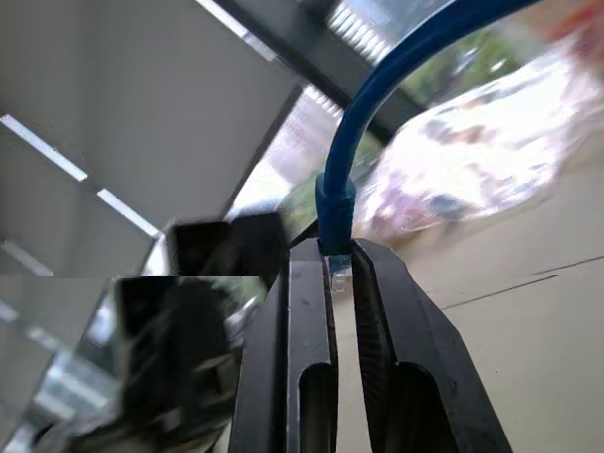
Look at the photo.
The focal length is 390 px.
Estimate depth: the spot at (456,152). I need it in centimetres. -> 42.8 centimeters
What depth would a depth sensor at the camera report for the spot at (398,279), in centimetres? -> 7.7 centimeters
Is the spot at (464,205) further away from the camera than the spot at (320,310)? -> yep
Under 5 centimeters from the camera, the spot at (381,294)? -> nope
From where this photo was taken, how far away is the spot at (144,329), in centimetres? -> 16.0 centimeters
